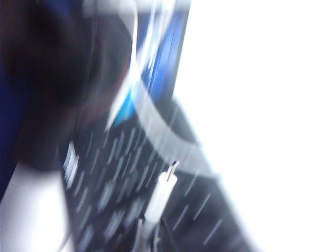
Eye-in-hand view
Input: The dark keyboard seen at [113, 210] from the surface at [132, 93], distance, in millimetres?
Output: 124 millimetres
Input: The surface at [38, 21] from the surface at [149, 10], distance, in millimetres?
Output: 142 millimetres
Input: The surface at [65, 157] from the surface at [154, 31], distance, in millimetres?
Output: 185 millimetres
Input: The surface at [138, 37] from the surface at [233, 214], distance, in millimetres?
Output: 240 millimetres
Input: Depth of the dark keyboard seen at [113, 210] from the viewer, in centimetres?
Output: 21 centimetres
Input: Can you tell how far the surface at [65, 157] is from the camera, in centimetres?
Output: 24 centimetres
